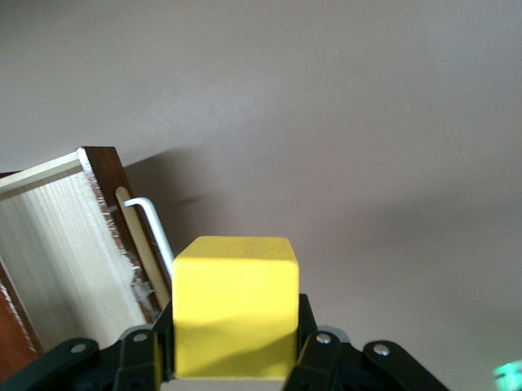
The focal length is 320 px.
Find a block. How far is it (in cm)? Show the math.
Location: (234, 305)
Opposite edges: (173, 307), (297, 308)
Apparent span = sqrt((297 - 173)^2 + (308 - 307)^2) = 124 px
Real span ≈ 5.1 cm
Depth = focal length * real span / apparent span = 320 * 5.1 / 124 = 13.2 cm
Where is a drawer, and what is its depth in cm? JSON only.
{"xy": [58, 252], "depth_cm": 48.0}
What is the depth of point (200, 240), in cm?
16.5
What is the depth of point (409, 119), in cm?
49.9
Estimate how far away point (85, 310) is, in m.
0.497
